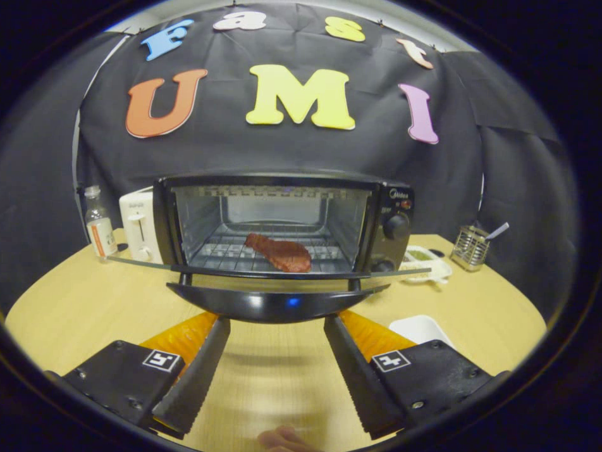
Of the toaster oven @ <284, 223> and the white boxy toaster @ <138, 223>, which lies nearer to the camera?
Answer:
white boxy toaster
Pick the nearer of the white plate @ <420, 328> and the food @ <279, 252>.
Answer:
white plate
Can you see whether the spot at pixel <238, 226> or the spot at pixel <389, 226> is farther from the camera?
Answer:
spot at pixel <238, 226>
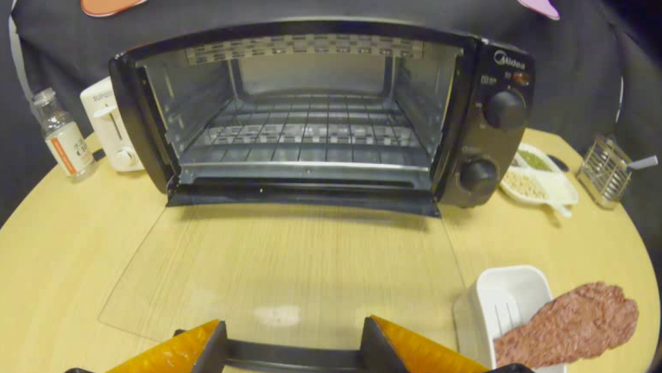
Of the white rectangular dish @ <507, 295> and the black toaster oven @ <331, 114>, which lies nearer to the camera?
Answer:
white rectangular dish
Pick the nearer of the white toaster @ <111, 125> and the spot at pixel <170, 130>.
Answer:
spot at pixel <170, 130>
Can you see whether the spot at pixel <82, 300> or the spot at pixel <520, 183> is farther from the camera?
Answer:
spot at pixel <520, 183>
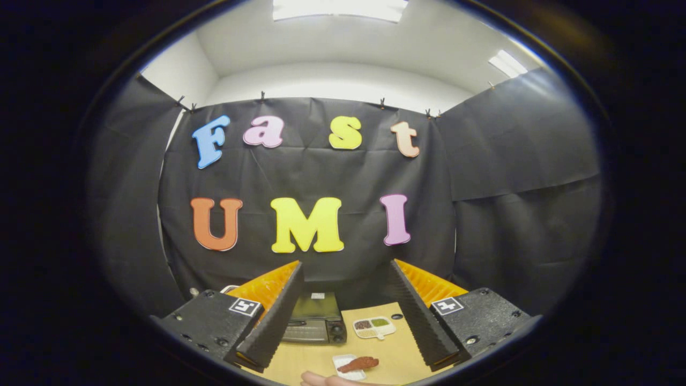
Pick the nearer of the spot at pixel <274, 138> and the spot at pixel <368, 152>.
Answer:
spot at pixel <274, 138>
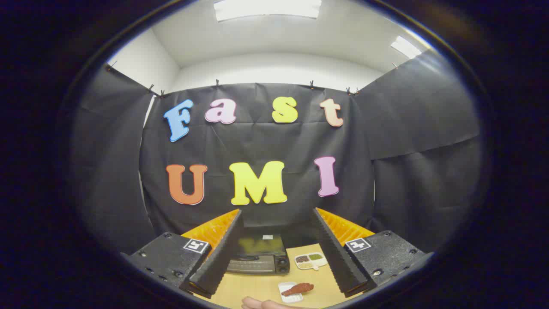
Pick the nearer of the spot at pixel <354, 100> and the spot at pixel <381, 175>.
Answer:
spot at pixel <381, 175>
